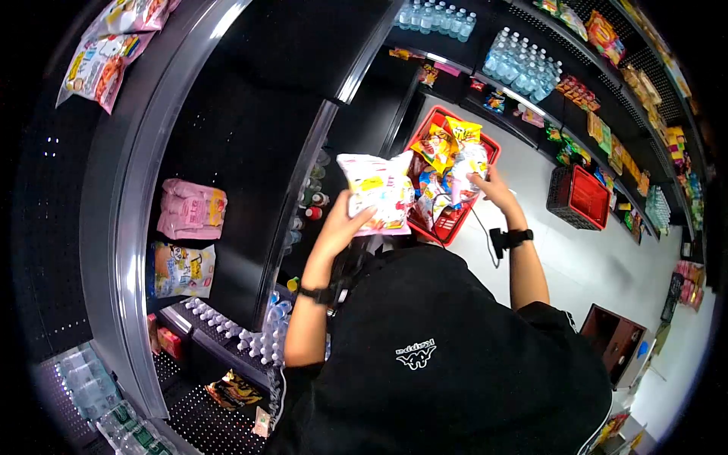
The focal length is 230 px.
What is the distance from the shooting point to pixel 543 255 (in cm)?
136.1

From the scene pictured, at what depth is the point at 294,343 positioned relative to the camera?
0.384 m

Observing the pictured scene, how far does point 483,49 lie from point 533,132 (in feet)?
2.327

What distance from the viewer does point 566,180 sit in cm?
117.1

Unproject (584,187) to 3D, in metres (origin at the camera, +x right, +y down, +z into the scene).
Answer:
(1.508, -0.342, 1.058)

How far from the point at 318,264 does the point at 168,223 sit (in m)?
0.360

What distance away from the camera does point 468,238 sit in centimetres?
138.3

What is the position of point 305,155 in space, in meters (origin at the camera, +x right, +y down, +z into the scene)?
(-0.159, -0.204, 0.547)

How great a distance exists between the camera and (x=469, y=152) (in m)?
0.491

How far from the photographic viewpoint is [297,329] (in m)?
0.388

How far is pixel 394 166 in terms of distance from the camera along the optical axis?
0.408 meters

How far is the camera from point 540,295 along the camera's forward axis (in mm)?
348

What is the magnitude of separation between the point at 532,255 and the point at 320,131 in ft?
1.871

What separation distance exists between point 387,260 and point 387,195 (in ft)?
0.496

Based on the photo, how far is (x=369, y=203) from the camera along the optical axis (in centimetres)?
42.8

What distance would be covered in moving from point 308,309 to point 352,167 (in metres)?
0.270

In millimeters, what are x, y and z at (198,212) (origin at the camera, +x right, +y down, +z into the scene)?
(-411, -59, 449)
